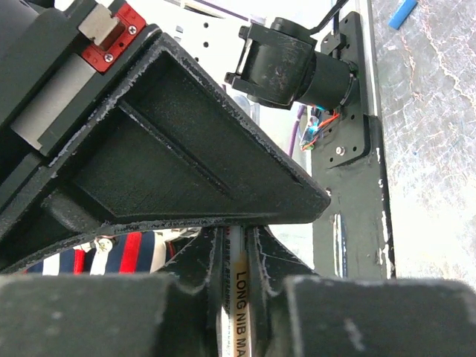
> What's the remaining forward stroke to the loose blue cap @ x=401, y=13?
Roughly 0.269 m
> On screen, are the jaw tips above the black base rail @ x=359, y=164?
No
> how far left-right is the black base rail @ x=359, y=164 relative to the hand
0.134 m to the right
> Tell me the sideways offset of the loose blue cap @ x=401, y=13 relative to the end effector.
0.171 m to the right
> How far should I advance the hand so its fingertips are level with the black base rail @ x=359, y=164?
Roughly 0.160 m
